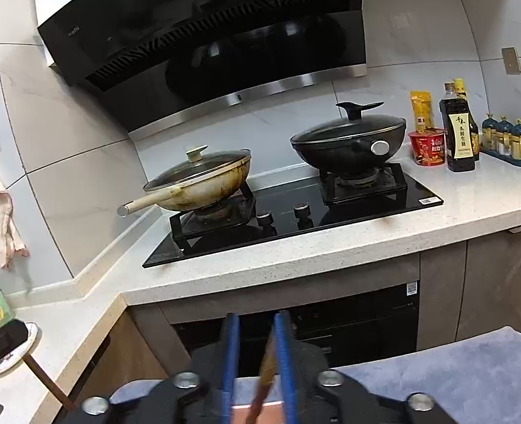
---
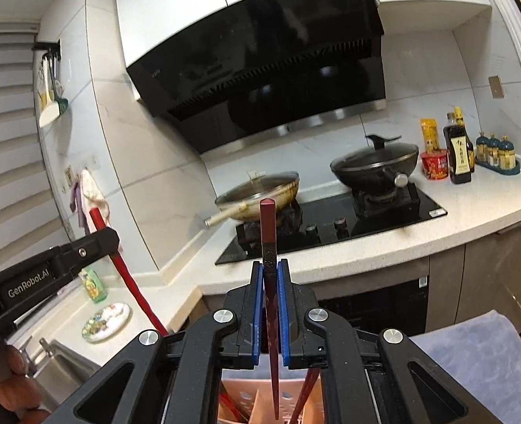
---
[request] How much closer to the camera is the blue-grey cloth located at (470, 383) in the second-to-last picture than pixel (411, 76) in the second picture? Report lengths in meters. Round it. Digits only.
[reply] 0.56
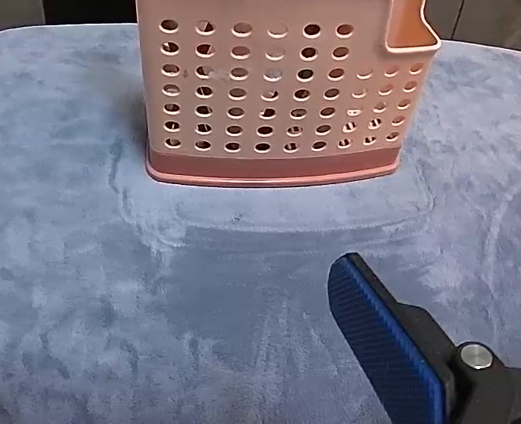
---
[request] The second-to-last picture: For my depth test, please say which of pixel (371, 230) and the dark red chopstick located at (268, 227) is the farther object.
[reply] pixel (371, 230)
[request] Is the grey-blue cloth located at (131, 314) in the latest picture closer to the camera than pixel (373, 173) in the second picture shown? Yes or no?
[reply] Yes.
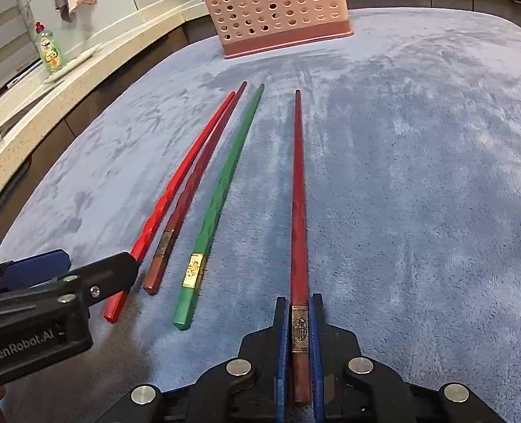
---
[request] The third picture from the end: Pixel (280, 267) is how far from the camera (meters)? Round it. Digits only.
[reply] 0.11
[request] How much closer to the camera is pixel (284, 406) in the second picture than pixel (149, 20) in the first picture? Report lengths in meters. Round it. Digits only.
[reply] 0.39
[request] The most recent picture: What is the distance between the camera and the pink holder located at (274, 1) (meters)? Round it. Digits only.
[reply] 0.33
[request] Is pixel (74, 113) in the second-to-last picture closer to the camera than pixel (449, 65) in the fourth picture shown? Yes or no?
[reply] No.
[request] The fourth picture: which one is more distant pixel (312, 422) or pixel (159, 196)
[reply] pixel (159, 196)
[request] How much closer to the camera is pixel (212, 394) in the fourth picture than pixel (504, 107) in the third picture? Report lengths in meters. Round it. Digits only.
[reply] 0.35
